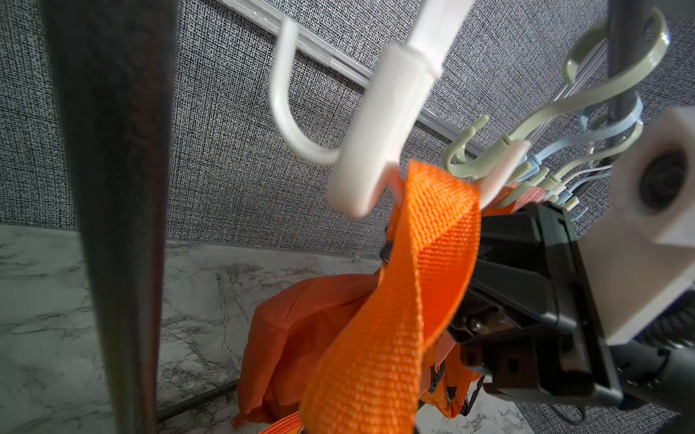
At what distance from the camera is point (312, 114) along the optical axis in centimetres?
53.1

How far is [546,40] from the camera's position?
616 mm

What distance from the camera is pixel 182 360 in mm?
391

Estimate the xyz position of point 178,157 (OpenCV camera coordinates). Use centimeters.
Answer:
(-35.3, -12.0, 48.4)

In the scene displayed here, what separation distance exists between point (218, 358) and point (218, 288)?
5.55 inches

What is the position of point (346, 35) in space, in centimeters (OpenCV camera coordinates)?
(-1.5, -33.0, 46.1)

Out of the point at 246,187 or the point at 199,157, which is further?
the point at 246,187

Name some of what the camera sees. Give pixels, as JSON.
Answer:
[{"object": "white hook", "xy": [376, 123]}]

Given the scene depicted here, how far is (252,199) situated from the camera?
59.6cm

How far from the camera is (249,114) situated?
485 mm

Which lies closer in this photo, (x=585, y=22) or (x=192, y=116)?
(x=192, y=116)

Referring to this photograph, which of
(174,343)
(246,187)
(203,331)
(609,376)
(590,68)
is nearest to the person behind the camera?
(609,376)

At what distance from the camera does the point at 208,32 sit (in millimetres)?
389

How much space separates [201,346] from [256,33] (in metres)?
0.51

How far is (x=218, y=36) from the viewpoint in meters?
0.40

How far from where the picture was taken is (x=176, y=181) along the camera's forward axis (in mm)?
508

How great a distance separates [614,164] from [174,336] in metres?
0.56

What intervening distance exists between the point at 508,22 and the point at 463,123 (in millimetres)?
217
